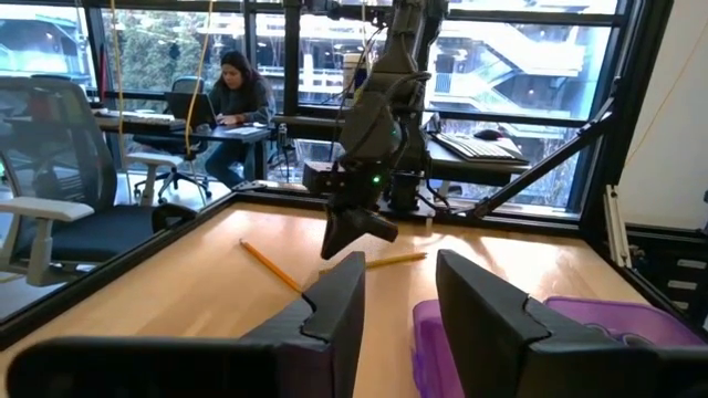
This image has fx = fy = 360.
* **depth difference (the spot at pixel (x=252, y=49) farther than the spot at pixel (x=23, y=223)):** 2.1 m
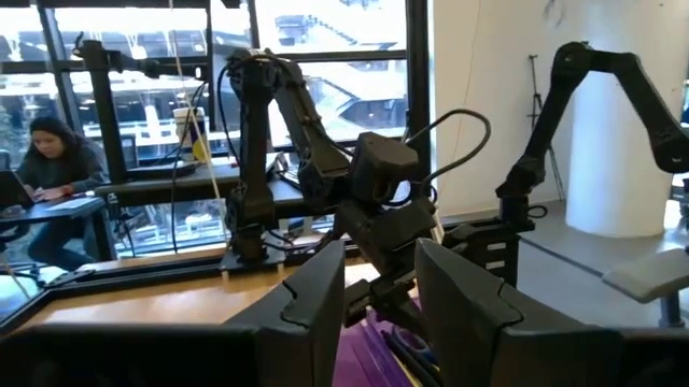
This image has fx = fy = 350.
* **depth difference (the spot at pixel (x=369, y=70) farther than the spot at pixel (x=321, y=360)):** 3.3 m
